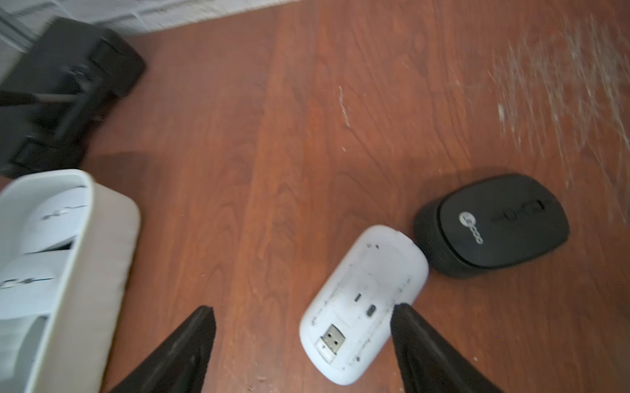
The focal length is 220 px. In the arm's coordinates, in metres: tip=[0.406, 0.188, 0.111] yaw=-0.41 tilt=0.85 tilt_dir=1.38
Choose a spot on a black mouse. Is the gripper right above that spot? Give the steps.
Black mouse: at (490, 224)
Spot straight below the gripper: (330, 303)
Error right in the picture ~ 0.114 m
Error up in the picture ~ 0.049 m
Picture right, in the arm's axes = (cos(yaw), sin(yaw)) = (cos(-0.41), sin(-0.41)) = (0.917, -0.399)
Picture up, in the arm's axes = (-sin(yaw), cos(yaw)) = (0.399, 0.917)
Move = error right * picture right + error up * picture up = 0.114 * (0.917, -0.399) + 0.049 * (0.399, 0.917) = (0.124, -0.001) m
Target = tip + move = (0.406, 0.188) + (0.124, -0.001) = (0.530, 0.187) m
Length of the move = sqrt(0.124**2 + (-0.001)**2) = 0.124 m
Lined up (within 0.02 m)? 0.124 >= 0.02, so no
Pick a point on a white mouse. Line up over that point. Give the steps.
White mouse: at (364, 306)
Spot straight below the gripper: (330, 303)
Error right in the picture ~ 0.025 m
Error up in the picture ~ -0.002 m
Picture right, in the arm's axes = (cos(yaw), sin(yaw)) = (cos(-0.41), sin(-0.41)) = (0.917, -0.399)
Picture up, in the arm's axes = (-sin(yaw), cos(yaw)) = (0.399, 0.917)
Move = error right * picture right + error up * picture up = 0.025 * (0.917, -0.399) + (-0.002) * (0.399, 0.917) = (0.022, -0.012) m
Target = tip + move = (0.406, 0.188) + (0.022, -0.012) = (0.428, 0.176) m
Length of the move = sqrt(0.022**2 + (-0.012)**2) = 0.025 m
Already lined up (within 0.02 m)? 0.025 >= 0.02, so no
